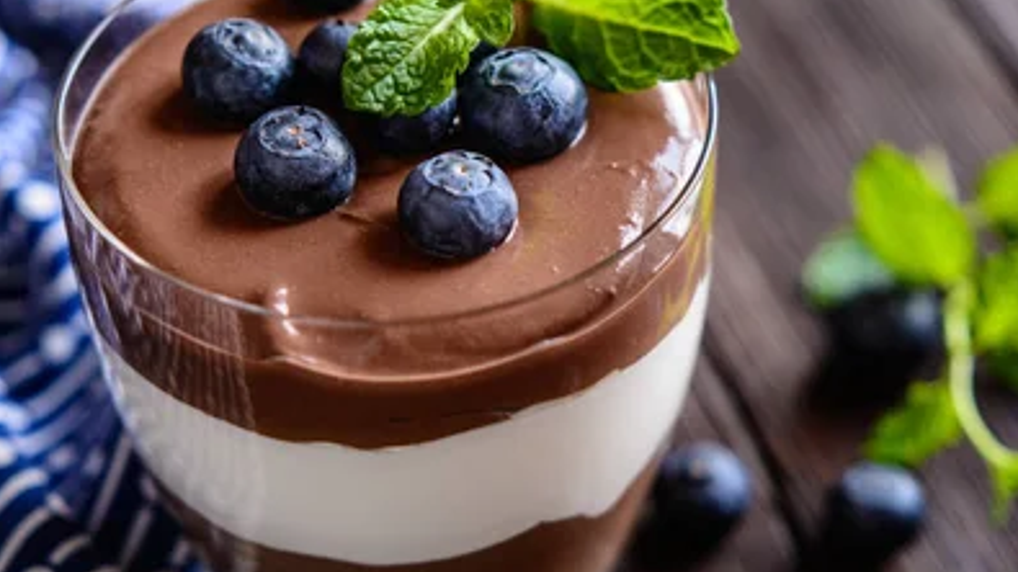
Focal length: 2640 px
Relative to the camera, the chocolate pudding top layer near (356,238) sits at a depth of 11.8 inches.
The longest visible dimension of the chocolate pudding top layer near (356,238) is 2.7 inches.
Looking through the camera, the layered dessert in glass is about 11.4 inches away.
